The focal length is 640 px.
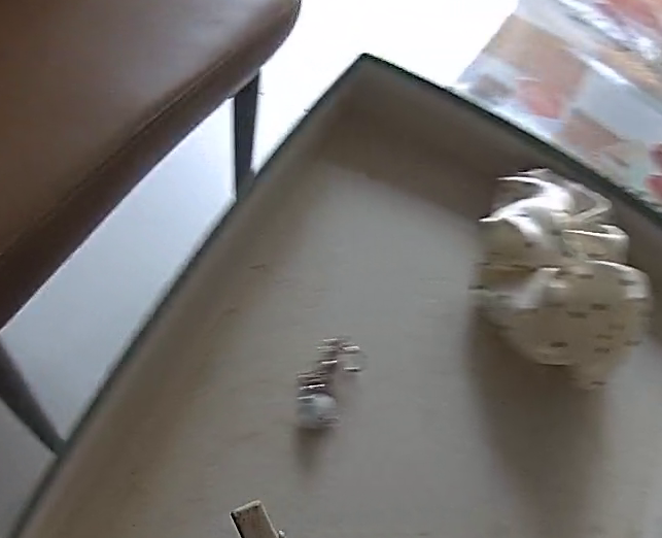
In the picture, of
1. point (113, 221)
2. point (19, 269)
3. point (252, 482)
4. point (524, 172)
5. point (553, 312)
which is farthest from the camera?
point (113, 221)

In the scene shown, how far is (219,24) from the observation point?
0.53m

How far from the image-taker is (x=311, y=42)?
1234 mm

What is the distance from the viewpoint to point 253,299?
0.787 feet

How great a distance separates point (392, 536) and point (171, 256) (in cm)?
75.8

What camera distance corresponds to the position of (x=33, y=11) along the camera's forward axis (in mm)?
506

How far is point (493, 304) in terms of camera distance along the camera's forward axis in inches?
9.57

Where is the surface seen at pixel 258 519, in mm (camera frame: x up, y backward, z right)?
(-50, -119, -14)

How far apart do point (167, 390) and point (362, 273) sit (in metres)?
0.09

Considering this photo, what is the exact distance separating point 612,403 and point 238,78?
421mm

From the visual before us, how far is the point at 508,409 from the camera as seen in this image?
23.3 centimetres

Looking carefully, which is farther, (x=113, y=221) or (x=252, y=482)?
(x=113, y=221)

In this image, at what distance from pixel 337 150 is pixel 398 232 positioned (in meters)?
0.05

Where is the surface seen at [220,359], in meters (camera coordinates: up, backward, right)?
(-0.032, -0.225, -0.040)

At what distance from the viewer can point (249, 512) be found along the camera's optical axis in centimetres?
11.9

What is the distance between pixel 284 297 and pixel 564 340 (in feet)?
0.35

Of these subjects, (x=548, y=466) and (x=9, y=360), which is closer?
(x=548, y=466)

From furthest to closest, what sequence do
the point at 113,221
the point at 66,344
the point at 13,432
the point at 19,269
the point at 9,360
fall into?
the point at 113,221 > the point at 66,344 > the point at 13,432 > the point at 9,360 > the point at 19,269

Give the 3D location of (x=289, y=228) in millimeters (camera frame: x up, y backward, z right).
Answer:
(17, -261, -17)

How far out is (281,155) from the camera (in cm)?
24.3

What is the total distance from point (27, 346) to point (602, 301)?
2.543 ft

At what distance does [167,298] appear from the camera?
20.0 cm

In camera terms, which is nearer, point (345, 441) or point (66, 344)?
point (345, 441)
